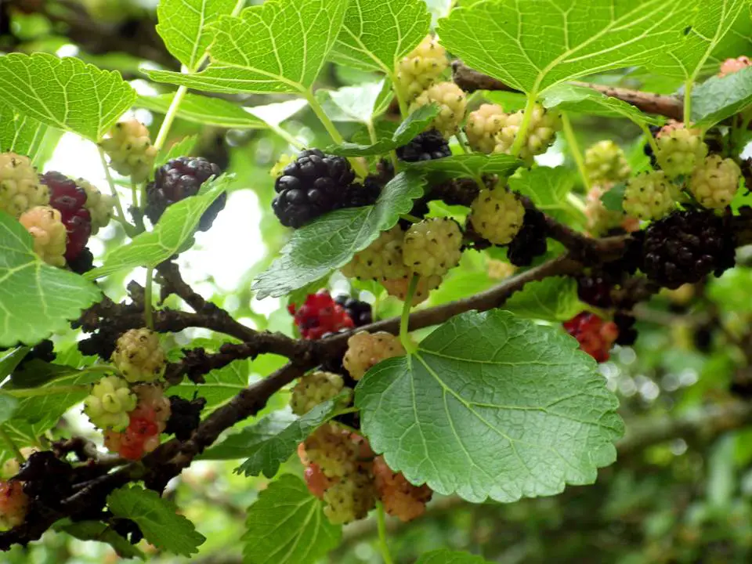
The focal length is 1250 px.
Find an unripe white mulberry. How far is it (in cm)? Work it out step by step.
Pixel: (421, 67)
Edge pixels: (403, 92), (438, 41)
Size in the image = sqrt((438 - 403)^2 + (92 - 41)^2) = 62 px
Real size ≈ 1.4 cm
Distance from the camera = focal length * real size / size in the image = 1250 * 1.4 / 62 = 28.2 cm
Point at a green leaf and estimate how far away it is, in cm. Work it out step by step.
Pixel: (492, 411)
Edge pixels: (356, 402), (621, 421)
Size in the image = sqrt((621 - 356)^2 + (421 - 402)^2) = 266 px
Real size ≈ 5.7 cm
Distance from the camera = focal length * real size / size in the image = 1250 * 5.7 / 266 = 26.8 cm
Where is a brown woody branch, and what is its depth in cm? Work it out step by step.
Pixel: (612, 92)
Edge pixels: (453, 74), (682, 106)
Size in the image = sqrt((682 - 453)^2 + (106 - 74)^2) = 231 px
Real size ≈ 5.8 cm
Distance from the camera = focal length * real size / size in the image = 1250 * 5.8 / 231 = 31.4 cm
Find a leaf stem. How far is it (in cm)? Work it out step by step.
Pixel: (116, 196)
Edge pixels: (98, 146), (130, 236)
Size in the image = sqrt((130 - 98)^2 + (236 - 146)^2) = 96 px
Real size ≈ 2.1 cm
Distance from the camera = focal length * real size / size in the image = 1250 * 2.1 / 96 = 27.3 cm
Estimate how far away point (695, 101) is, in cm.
29.3
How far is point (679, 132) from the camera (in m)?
0.29
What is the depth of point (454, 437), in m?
0.27
